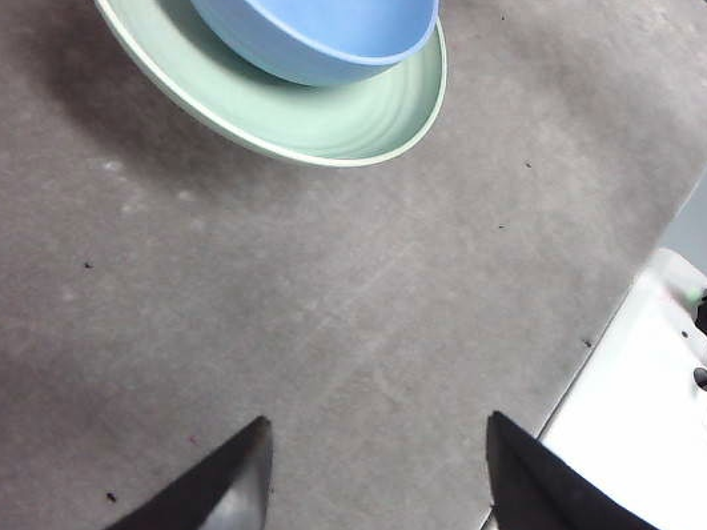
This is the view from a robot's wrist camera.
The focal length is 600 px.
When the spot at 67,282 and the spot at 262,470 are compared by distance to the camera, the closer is the spot at 262,470.
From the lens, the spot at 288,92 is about 37.8 centimeters away.
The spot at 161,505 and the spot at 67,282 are 26.5 centimeters apart.
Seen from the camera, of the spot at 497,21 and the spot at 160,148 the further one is the spot at 497,21.
